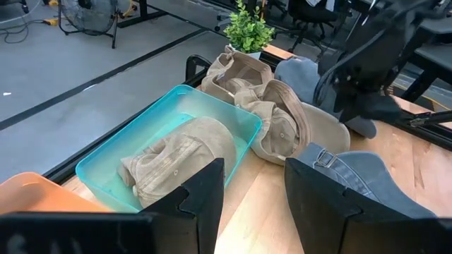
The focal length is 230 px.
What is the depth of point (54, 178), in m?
0.33
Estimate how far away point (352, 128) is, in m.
0.52
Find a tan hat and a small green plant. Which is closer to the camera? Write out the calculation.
Tan hat: at (154, 171), depth ≈ 30.2 cm
Small green plant: at (248, 34), depth ≈ 58.1 cm
Depths: 30.2 < 58.1
Closer to the camera: tan hat
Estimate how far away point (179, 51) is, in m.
2.55
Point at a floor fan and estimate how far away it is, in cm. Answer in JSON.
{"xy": [92, 15], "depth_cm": 221.1}
